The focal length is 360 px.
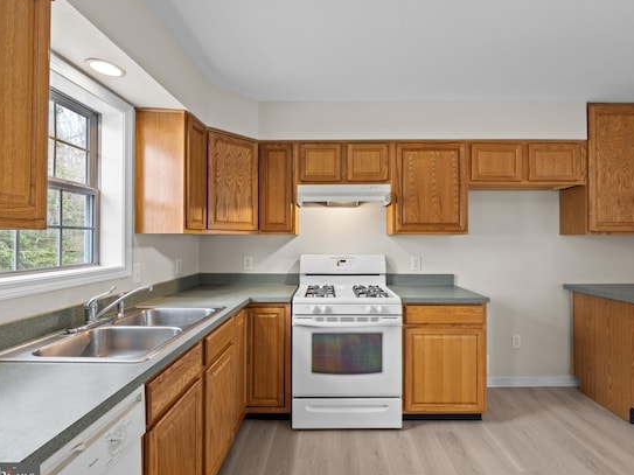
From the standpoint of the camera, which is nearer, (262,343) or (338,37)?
(338,37)

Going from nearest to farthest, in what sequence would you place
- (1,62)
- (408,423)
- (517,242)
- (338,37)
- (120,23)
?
(1,62), (120,23), (338,37), (408,423), (517,242)

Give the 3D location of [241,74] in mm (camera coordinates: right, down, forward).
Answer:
(-518, -1126, 2529)

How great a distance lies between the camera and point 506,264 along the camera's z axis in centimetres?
316

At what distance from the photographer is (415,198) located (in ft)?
9.38

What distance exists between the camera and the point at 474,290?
3.16m

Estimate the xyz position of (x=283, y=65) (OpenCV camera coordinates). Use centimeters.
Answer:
(-22, -113, 240)

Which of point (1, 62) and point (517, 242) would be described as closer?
point (1, 62)

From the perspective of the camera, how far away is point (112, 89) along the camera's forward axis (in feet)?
6.57

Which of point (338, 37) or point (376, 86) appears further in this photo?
point (376, 86)

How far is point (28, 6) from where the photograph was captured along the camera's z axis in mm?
1086

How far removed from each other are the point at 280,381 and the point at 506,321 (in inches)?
80.6

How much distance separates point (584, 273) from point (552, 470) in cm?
185

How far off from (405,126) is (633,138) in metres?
1.83

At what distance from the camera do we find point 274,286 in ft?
10.3

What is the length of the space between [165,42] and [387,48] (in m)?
1.25

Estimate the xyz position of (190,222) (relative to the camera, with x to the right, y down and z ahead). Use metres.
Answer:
(-0.81, -0.10, 2.37)

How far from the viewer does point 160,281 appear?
257 centimetres

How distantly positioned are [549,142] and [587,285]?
4.29ft

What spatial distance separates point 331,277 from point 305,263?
0.83 ft

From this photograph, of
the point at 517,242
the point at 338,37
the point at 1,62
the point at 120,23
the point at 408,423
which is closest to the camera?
the point at 1,62

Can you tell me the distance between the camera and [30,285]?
4.93ft

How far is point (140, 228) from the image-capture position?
230 centimetres
